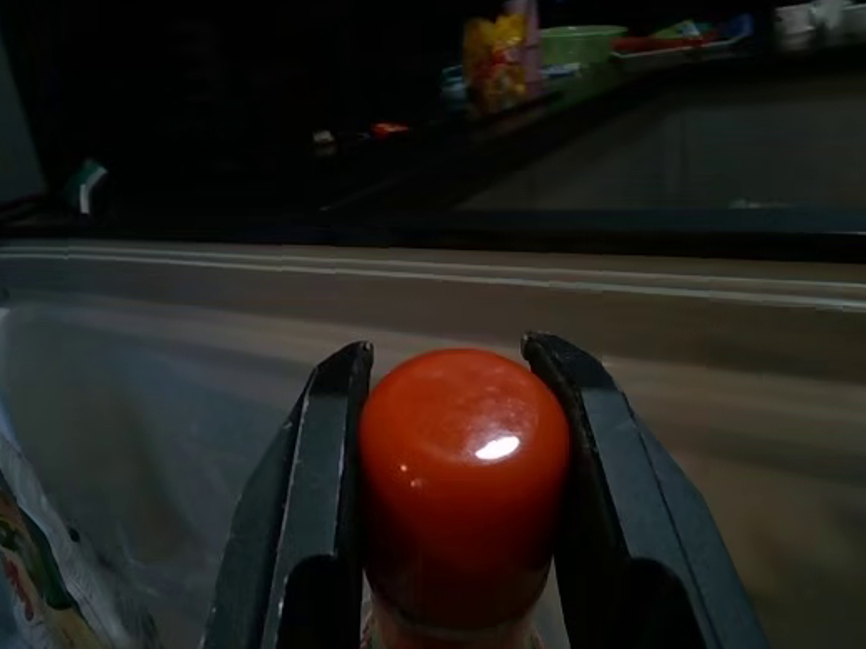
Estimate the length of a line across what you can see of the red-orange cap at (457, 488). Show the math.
Actual span ≈ 2.2 cm
Edges: (364, 488), (561, 488)
Span in pixels = 561 − 364 = 197 px
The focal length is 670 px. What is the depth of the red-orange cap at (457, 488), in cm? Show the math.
Depth = focal length × actual span / span in pixels = 670 × 2.2 / 197 = 7.5 cm
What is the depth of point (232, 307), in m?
0.318
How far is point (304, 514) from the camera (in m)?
0.068
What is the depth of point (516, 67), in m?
1.209
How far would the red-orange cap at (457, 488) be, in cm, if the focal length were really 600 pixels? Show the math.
Depth = focal length × actual span / span in pixels = 600 × 2.2 / 197 = 6.7 cm
